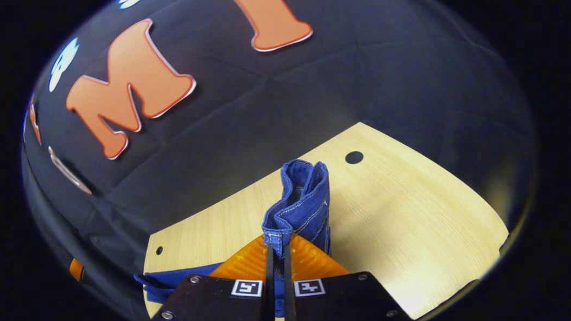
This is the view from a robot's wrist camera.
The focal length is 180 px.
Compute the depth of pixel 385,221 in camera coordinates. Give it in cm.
That's 29.5 cm.
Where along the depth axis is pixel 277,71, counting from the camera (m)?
About 0.369 m from the camera.
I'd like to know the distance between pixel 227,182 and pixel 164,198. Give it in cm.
Looks like 24.6 cm.
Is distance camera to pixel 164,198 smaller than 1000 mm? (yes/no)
Yes
